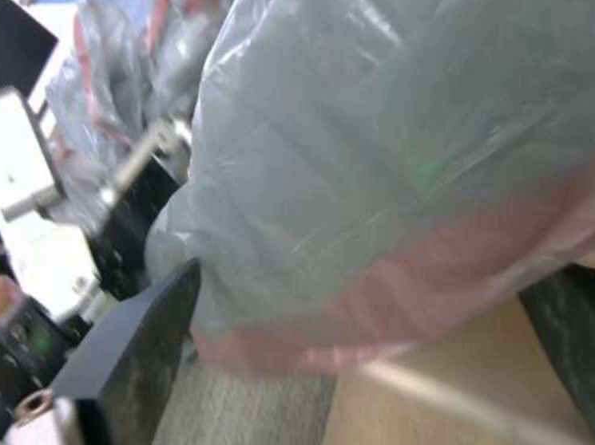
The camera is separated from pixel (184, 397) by 88.1 centimetres.
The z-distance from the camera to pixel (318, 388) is 62.4 centimetres.
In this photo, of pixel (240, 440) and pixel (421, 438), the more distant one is pixel (240, 440).
